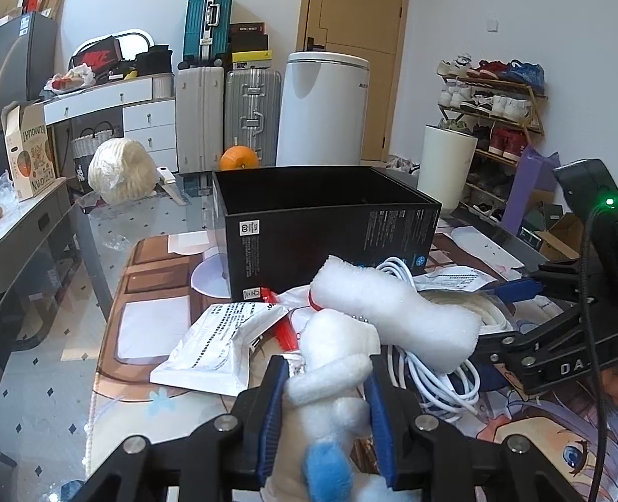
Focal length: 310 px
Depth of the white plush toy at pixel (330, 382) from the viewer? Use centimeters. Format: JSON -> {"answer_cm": 9.9}
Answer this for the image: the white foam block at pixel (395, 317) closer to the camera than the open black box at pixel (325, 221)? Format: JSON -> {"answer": true}
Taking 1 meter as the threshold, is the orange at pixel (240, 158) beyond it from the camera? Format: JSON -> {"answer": false}
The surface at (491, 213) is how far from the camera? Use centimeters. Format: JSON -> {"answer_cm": 154.2}
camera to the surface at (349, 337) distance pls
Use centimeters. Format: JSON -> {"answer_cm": 12.5}
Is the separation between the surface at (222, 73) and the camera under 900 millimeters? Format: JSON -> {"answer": false}
